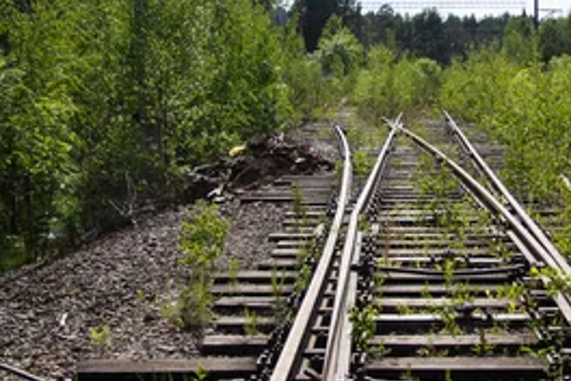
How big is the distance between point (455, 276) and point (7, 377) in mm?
3096

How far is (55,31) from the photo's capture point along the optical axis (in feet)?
53.3

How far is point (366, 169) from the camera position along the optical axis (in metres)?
13.1

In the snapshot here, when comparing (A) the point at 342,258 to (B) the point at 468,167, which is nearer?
(A) the point at 342,258

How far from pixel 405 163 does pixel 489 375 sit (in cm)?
973

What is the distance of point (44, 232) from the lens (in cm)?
1543

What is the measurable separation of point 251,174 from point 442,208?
199 inches

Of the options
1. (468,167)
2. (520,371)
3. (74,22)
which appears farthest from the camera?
(74,22)

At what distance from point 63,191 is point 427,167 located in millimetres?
5820

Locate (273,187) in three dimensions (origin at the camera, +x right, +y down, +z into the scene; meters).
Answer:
(-0.14, -0.05, 12.46)

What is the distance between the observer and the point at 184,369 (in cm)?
502

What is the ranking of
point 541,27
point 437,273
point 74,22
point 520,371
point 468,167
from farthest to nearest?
point 541,27
point 74,22
point 468,167
point 437,273
point 520,371

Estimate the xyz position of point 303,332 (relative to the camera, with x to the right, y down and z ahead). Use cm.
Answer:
(11, 76, 502)

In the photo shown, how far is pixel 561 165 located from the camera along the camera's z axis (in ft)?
37.2

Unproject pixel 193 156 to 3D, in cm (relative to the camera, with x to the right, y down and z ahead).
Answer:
(-142, -53, 1479)

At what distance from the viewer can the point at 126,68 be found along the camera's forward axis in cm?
1361

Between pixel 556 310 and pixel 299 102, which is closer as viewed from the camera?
pixel 556 310

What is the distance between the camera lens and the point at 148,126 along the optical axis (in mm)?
13775

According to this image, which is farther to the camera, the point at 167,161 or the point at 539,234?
the point at 167,161

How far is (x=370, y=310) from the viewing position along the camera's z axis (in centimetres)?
531

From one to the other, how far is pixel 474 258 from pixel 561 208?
2473 millimetres

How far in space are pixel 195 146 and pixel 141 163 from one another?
131cm

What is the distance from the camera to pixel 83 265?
8405 millimetres
